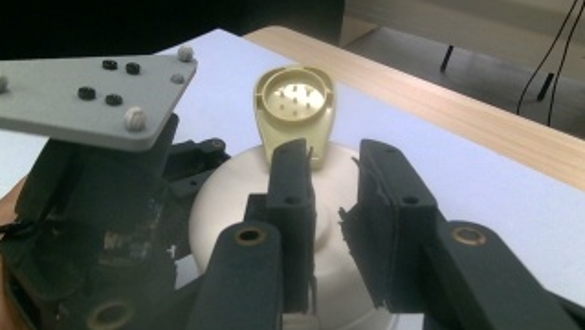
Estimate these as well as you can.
[INFO] farthest of the spot at (109, 215) and the spot at (55, 121): spot at (109, 215)
[INFO] the spot at (107, 171) range from camera (cm): 11.6
[INFO] the spot at (81, 186) z-depth (cm): 11.8
[INFO] Euclidean the spot at (237, 138)–the spot at (239, 239) (cm): 29.6
[INFO] the spot at (164, 121) depth (from camera) (cm): 10.9
[INFO] the spot at (107, 171) distance from the spot at (109, 215) (cm): 1.5
[INFO] the spot at (239, 239)/the spot at (237, 138) farther from lens: spot at (237, 138)
[INFO] point-to-point distance the spot at (55, 121)–the spot at (164, 121) (cm): 2.6
